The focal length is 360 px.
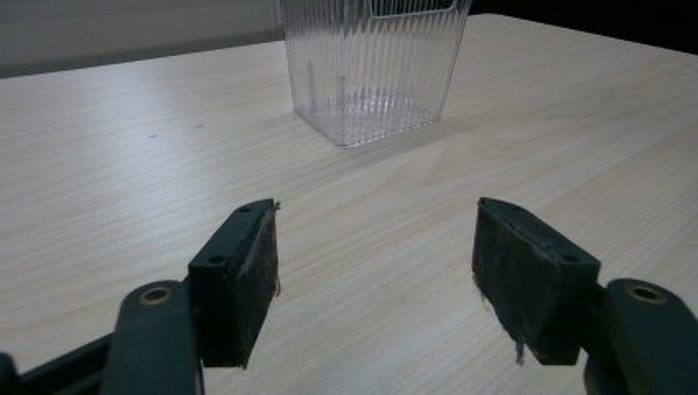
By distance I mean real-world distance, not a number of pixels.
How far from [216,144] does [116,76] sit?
0.641 feet

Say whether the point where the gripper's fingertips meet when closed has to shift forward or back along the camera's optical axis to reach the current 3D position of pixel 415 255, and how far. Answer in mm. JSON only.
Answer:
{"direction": "forward", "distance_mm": 58}

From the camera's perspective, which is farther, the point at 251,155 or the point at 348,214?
the point at 251,155

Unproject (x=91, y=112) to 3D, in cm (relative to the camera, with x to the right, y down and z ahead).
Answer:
(-20.8, -6.8, 28.7)

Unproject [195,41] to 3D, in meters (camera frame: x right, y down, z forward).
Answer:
(-0.650, -0.661, 1.516)

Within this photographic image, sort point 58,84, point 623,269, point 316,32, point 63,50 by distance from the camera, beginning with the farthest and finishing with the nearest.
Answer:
point 63,50
point 58,84
point 316,32
point 623,269

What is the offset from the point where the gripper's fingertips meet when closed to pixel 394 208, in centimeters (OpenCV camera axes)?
(1.6, 0.0, 8.7)

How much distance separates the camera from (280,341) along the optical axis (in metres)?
0.134

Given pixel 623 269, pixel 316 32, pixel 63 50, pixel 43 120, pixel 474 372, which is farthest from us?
pixel 63 50

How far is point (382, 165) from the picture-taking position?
234 mm

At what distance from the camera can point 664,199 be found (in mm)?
215

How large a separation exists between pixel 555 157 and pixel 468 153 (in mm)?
63

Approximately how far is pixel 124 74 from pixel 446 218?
354mm

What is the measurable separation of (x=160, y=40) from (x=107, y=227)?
5.131 ft

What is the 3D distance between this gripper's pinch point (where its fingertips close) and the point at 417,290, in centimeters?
5.8

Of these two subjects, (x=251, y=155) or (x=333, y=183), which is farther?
(x=251, y=155)

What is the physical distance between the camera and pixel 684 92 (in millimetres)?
357

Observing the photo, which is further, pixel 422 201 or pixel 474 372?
pixel 422 201

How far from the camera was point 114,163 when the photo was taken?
0.226 metres

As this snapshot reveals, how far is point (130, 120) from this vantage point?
277 millimetres

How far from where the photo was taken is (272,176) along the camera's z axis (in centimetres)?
21.9

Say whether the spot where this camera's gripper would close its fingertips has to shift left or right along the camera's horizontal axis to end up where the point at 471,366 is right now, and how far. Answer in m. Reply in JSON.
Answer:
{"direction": "right", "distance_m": 0.034}

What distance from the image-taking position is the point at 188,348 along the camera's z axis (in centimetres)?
5.4

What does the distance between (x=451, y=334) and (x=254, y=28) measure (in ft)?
5.684

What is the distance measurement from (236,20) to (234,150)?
1548 mm

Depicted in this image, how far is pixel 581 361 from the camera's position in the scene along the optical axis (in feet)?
0.397

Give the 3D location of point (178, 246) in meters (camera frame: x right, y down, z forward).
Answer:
(-0.081, 0.024, 0.170)
